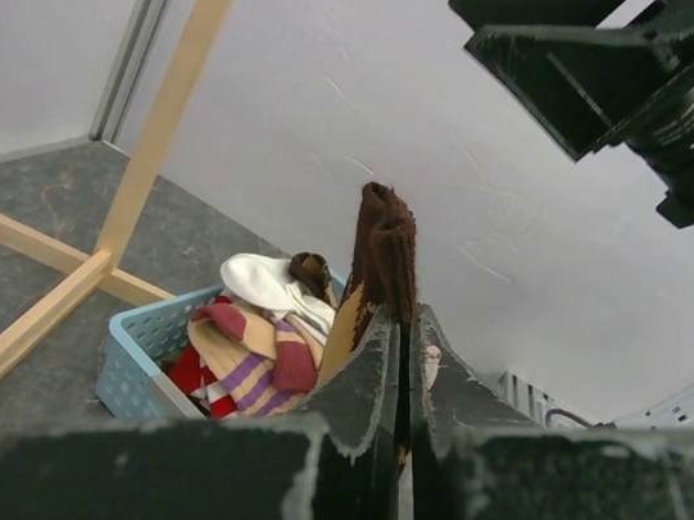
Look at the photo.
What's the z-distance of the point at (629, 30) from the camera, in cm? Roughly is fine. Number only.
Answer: 24
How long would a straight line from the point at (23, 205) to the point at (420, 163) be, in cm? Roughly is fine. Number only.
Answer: 48
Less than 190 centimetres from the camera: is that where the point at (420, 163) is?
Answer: yes
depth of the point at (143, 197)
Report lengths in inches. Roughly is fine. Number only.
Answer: 22
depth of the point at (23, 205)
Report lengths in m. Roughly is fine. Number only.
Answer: 0.65
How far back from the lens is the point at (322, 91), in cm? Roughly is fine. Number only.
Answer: 79
